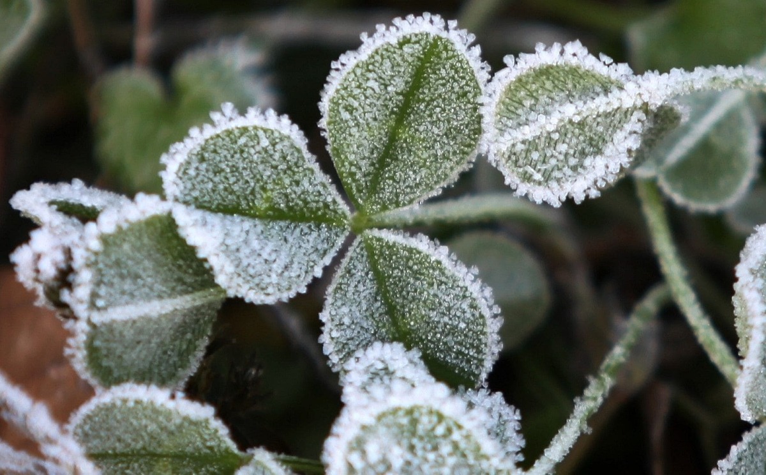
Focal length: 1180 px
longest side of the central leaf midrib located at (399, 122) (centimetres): 1.3
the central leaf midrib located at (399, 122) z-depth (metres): 0.084
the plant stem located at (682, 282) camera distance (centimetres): 9.1
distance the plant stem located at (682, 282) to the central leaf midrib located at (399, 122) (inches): 1.0
